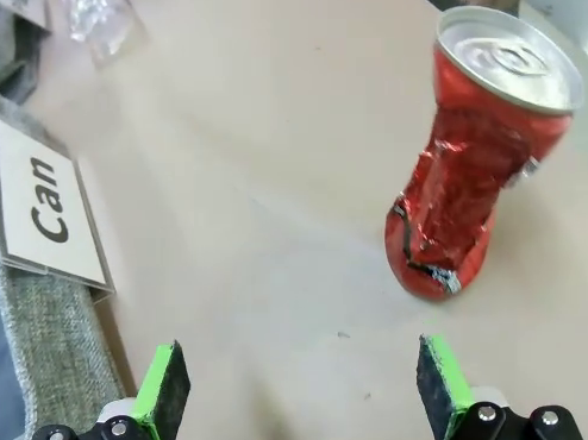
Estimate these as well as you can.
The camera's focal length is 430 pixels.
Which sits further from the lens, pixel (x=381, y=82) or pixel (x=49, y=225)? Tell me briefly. Pixel (x=381, y=82) is the more distant one.
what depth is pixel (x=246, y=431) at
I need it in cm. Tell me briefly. About 20.2 centimeters.
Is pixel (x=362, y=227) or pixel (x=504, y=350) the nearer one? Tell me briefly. Pixel (x=504, y=350), I think.
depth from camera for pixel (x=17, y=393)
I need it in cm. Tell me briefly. 22.6 centimeters from the camera.
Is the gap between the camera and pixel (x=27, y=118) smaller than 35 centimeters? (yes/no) Yes.
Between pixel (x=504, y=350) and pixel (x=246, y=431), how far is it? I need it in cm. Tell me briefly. Just about 13.7 centimeters.
